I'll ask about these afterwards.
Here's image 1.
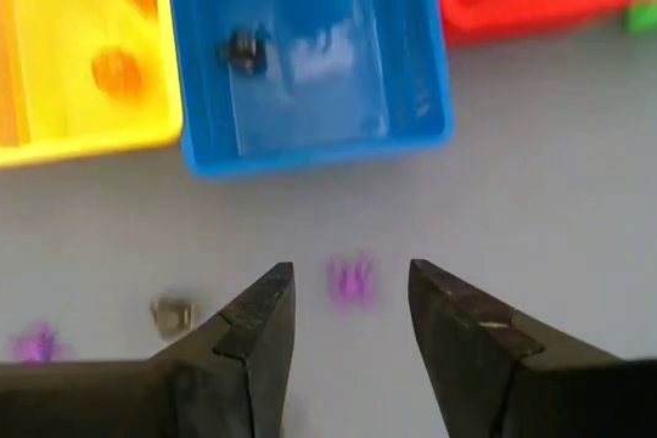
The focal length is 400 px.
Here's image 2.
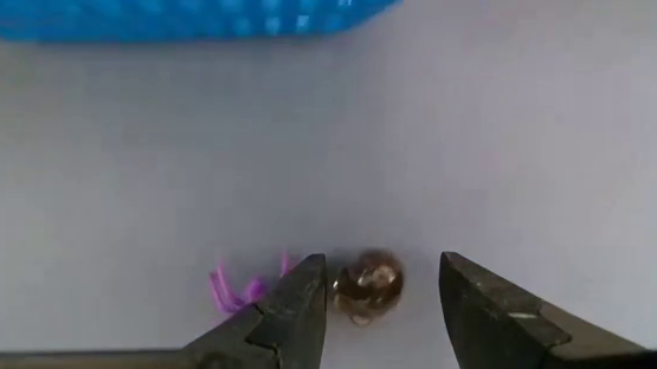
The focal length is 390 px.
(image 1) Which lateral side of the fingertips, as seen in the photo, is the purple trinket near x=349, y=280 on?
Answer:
right
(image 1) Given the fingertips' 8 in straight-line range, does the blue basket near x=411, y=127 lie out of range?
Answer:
no
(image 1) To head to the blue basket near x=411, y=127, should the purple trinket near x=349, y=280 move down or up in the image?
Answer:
up
